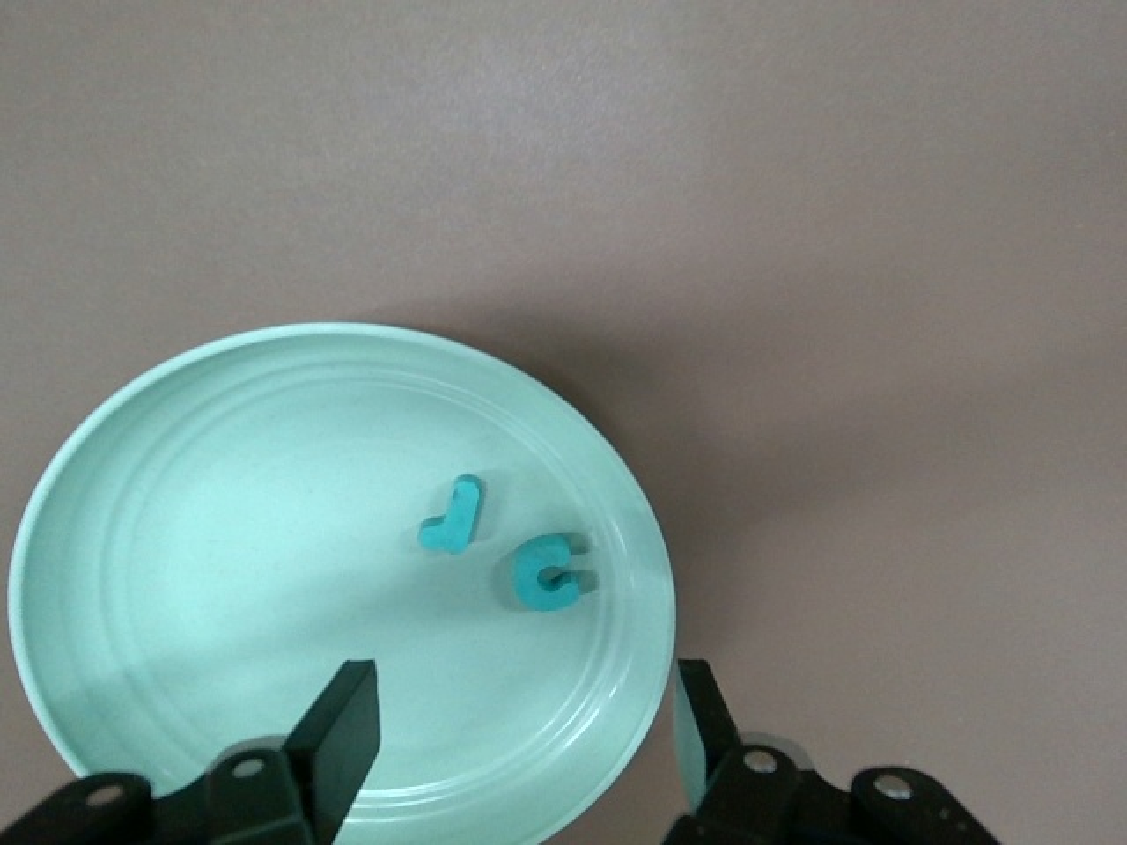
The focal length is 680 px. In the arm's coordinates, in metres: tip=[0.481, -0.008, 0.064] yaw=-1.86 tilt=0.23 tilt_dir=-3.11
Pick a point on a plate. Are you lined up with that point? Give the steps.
Plate: pixel (217, 541)
Where the gripper would land: (522, 565)
Offset right in the image: about -0.098 m
Offset up in the image: about 0.010 m
Image right, in the arm's axes = (cos(yaw), sin(yaw)) = (cos(-1.86), sin(-1.86)) = (-0.285, -0.958)
Image up, in the arm's axes = (-sin(yaw), cos(yaw)) = (0.958, -0.285)
Move = offset right * image right + offset up * image up = -0.098 * (-0.285, -0.958) + 0.010 * (0.958, -0.285) = (0.038, 0.091) m
Target = tip + move = (0.481, -0.008) + (0.038, 0.091) = (0.519, 0.083) m
Length of the move = sqrt(0.038^2 + 0.091^2) = 0.099 m
Lined up (within 0.02 m)? 0.099 >= 0.02, so no
